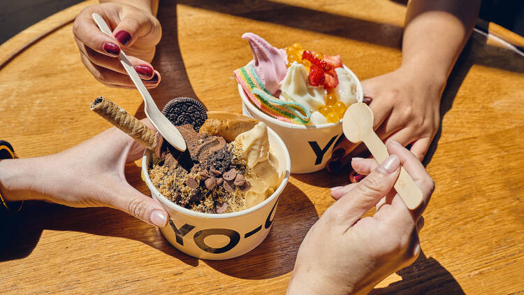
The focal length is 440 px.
Operator: How much is the width of the rainbow sour belt candy at (269, 99)?
Robot: 17 millimetres.
Operator: How much is the width of the frozen yogurt cup at (224, 224)?
Robot: 103 millimetres.
Operator: How much is the width of the pink ice cream swirl at (267, 61)?
Robot: 32 millimetres.
Operator: How much is the width of the wafer roll stick at (126, 122)?
Robot: 12 millimetres.
Operator: How long is the wooden spoon at (147, 96) in actual size?
Robot: 121 millimetres.
Operator: Depth reading at the wafer roll stick at (126, 122)?
Robot: 308 millimetres.
